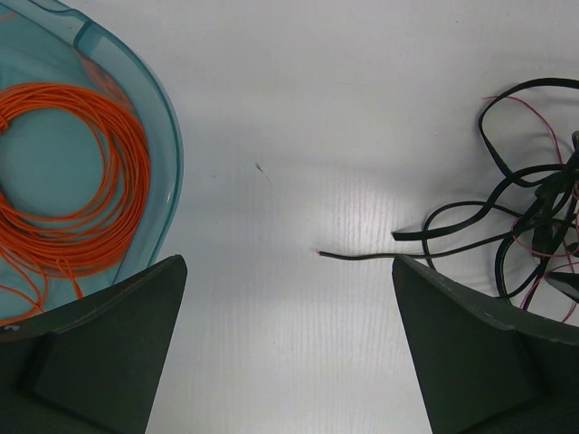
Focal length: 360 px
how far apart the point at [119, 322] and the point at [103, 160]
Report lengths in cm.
Around 19.0 centimetres.
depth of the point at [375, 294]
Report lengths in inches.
The point at [375, 294] sits about 10.7 inches away.
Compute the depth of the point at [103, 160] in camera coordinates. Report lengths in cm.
Maybe 24.8 centimetres.
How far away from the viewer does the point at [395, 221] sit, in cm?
Somewhere near 26.9 centimetres.
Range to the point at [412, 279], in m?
Its depth is about 0.126 metres.
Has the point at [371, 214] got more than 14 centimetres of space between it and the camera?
yes
